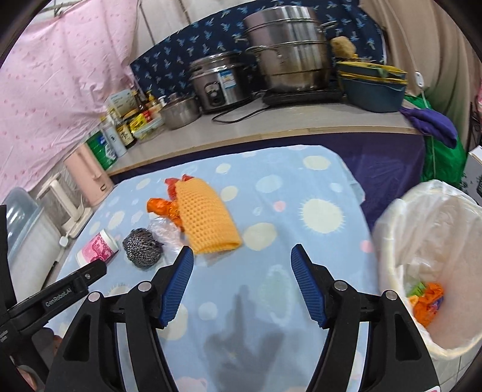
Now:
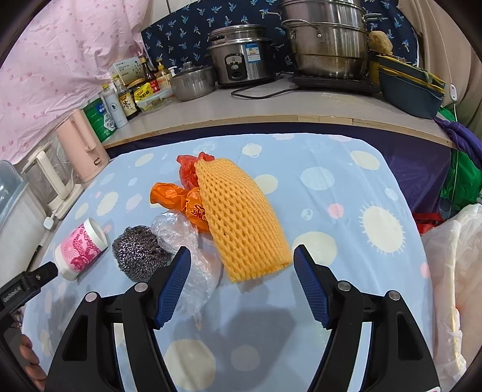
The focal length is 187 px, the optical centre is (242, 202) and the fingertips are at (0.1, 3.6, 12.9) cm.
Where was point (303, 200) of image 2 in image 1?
[255, 202]
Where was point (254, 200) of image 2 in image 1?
[214, 206]
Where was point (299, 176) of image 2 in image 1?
[255, 184]
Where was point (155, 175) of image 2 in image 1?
[152, 195]
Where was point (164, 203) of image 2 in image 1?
[156, 211]
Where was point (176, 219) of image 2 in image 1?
[164, 221]
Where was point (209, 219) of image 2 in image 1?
[184, 220]
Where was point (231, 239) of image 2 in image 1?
[197, 231]
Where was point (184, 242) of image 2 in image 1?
[169, 235]
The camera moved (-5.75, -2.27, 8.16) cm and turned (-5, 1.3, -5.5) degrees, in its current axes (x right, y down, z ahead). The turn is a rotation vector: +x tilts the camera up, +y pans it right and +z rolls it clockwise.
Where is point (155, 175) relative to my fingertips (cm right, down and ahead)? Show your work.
Match in image 1: (152, 195)
Lens distortion: small
Corrected for the turn = (152, 195) rotated by (5, -1.3, 5.5) degrees = (148, 169)
Shift in x = 148 - 155 = -7 px, too small to triangulate
Estimated depth: about 32.2 cm
Right of the camera: about -16.3 cm
Down from the camera: about -5.1 cm
Offset = (right, down, depth) - fingertips = (-16.3, -5.1, 32.2) - (0.1, 3.6, 12.9) = (-16.4, -8.7, 19.3) cm
If I closed now, would that point be between the fingertips? no
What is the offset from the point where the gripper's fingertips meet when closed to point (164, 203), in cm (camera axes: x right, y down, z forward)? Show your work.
Match in image 1: (156, 211)
Lens distortion: small
Corrected for the turn = (156, 211) rotated by (5, -1.3, 5.5) degrees = (151, 186)
Shift in y = 186 - 203 = -17 px
Pixels from centre = 186 - 202 = -16 px
Depth = (focal length * move down - pixels from centre * move ahead) / shift = (187 * (-2.27) - (-16) * 8.16) / (-17) = (-424.49 - (-130.56)) / (-17) = -293.93 / (-17) = 17.3 cm
Right of the camera: about -7.7 cm
Down from the camera: about 0.0 cm
Offset = (right, down, depth) - fingertips = (-7.7, 0.0, 17.3) - (0.1, 3.6, 12.9) = (-7.8, -3.6, 4.4) cm
If I closed now, would that point be between the fingertips? no
